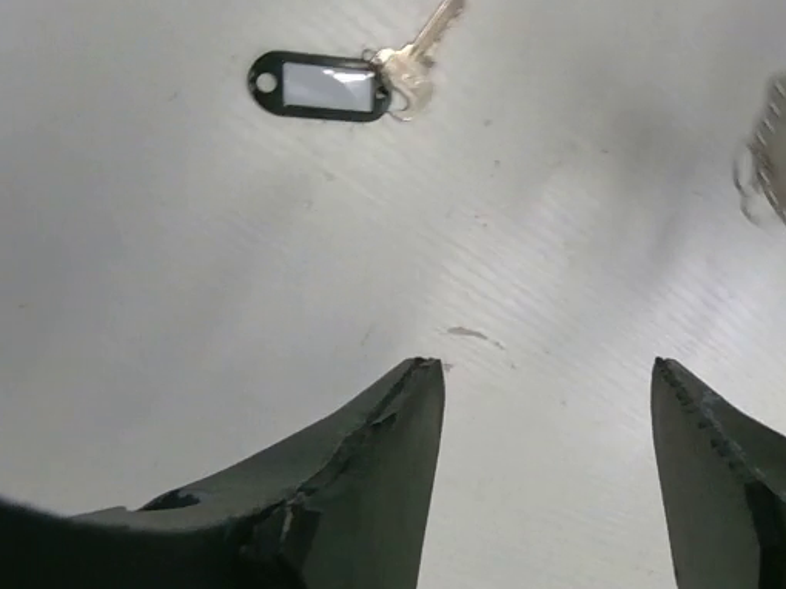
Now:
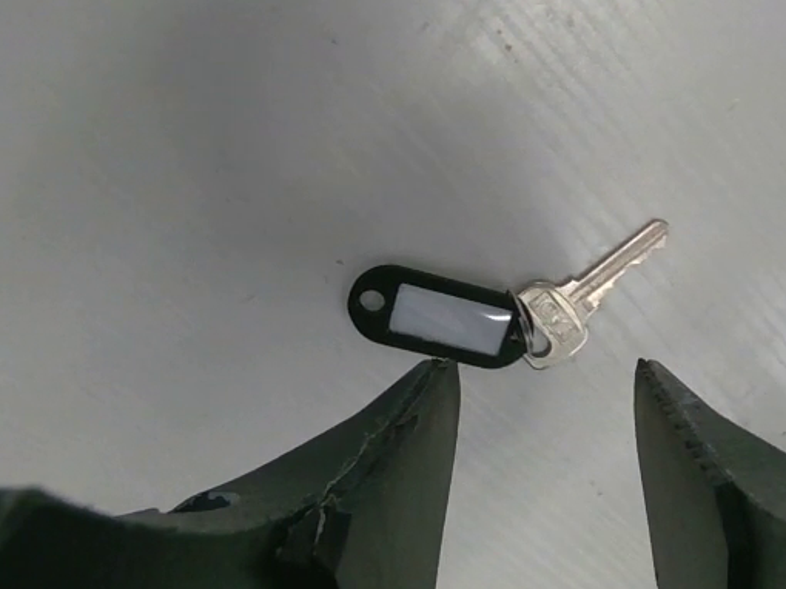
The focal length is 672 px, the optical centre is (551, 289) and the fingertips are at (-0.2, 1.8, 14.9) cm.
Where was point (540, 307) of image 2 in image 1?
[392, 69]
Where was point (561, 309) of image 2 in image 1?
[407, 68]
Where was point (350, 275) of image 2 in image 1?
[245, 65]
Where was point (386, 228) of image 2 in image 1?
[261, 24]
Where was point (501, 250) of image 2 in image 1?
[350, 27]
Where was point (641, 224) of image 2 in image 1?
out of view
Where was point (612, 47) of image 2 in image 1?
out of view
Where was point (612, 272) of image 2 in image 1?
[434, 34]
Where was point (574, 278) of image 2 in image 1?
[408, 43]
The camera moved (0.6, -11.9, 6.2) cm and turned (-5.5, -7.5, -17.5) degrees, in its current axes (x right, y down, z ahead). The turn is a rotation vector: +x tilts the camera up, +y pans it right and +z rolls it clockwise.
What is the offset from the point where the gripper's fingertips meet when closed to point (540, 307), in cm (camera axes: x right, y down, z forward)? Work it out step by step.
Same point in image 1: (392, 69)
Lens distortion: small
With the camera's turn undone = (392, 69) rotated by (5.5, 7.5, 17.5) degrees = (561, -26)
Disparity in y = -26 - 307 = -333 px
Pixels from centre = -26 - 289 = -315 px
Depth = (focal length × move down - pixels from centre × move ahead) / disparity = (672 × (-11.9) - (-315) × 6.2) / (-333) = (-7996.8 - (-1953)) / (-333) = -6043.8 / (-333) = 18.1 cm
Right of the camera = (x - centre x) × depth / focal length = (540 - 551) × 18.1 / 672 = -0.3 cm
Down from the camera = (y - centre y) × depth / focal length = (307 - 289) × 18.1 / 672 = 0.5 cm
Offset = (right, down, depth) - fingertips = (-0.3, 0.5, 18.1) - (-0.2, 1.8, 14.9) = (-0.1, -1.3, 3.2) cm
Between the fingers? no
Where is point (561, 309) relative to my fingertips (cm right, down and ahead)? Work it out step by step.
Same point in image 1: (407, 68)
Lens distortion: small
With the camera's turn undone = (407, 68) rotated by (5.5, 7.5, 17.5) degrees = (576, -23)
Disparity in y = -23 - 309 = -332 px
Pixels from centre = -23 - 289 = -312 px
Depth = (focal length × move down - pixels from centre × move ahead) / disparity = (672 × (-11.9) - (-312) × 6.2) / (-332) = (-7996.8 - (-1934.4)) / (-332) = -6062.4 / (-332) = 18.3 cm
Right of the camera = (x - centre x) × depth / focal length = (561 - 551) × 18.3 / 672 = 0.3 cm
Down from the camera = (y - centre y) × depth / focal length = (309 - 289) × 18.3 / 672 = 0.5 cm
Offset = (right, down, depth) - fingertips = (0.3, 0.5, 18.3) - (-0.2, 1.8, 14.9) = (0.5, -1.3, 3.4) cm
Between the fingers? no
